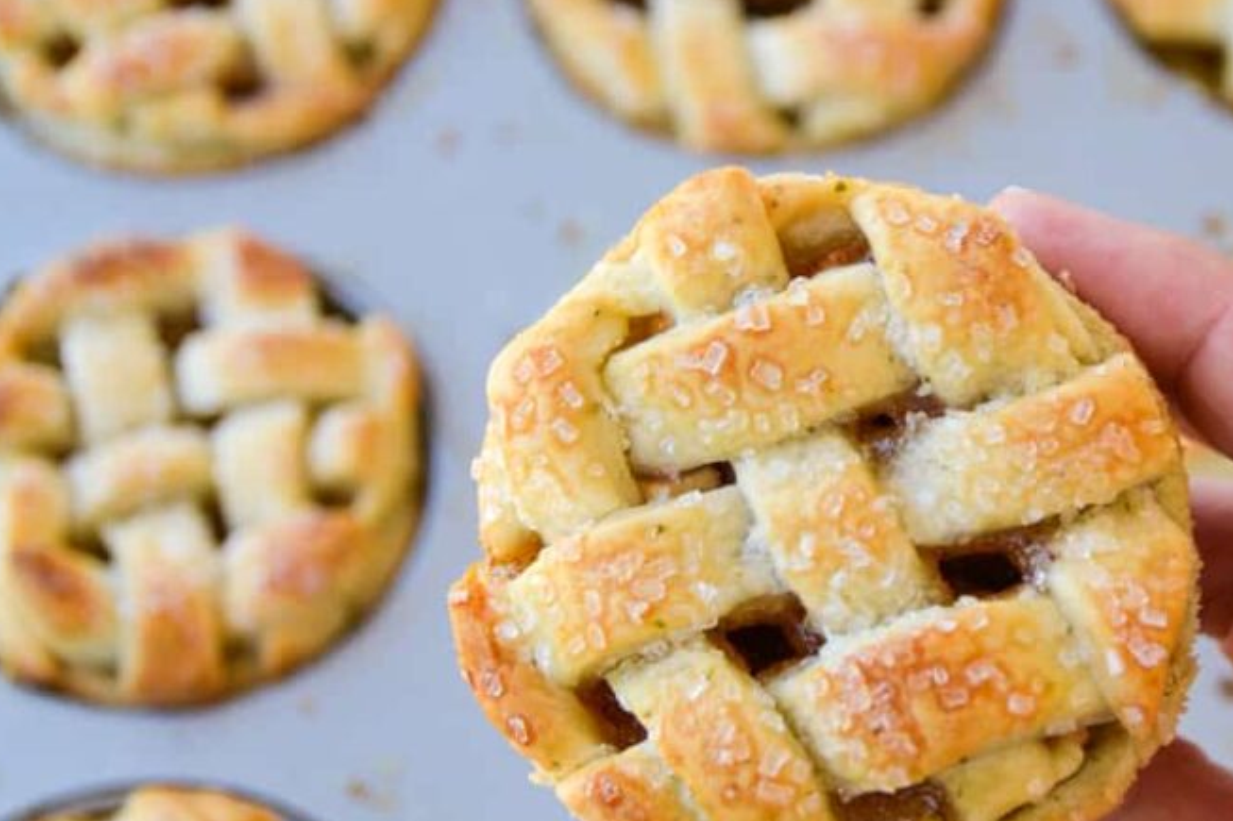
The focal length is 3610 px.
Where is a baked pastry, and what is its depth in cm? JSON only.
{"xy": [826, 542], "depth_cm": 34.4}
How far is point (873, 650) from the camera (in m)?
0.340
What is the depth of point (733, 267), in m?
0.354
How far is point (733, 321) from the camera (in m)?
0.349
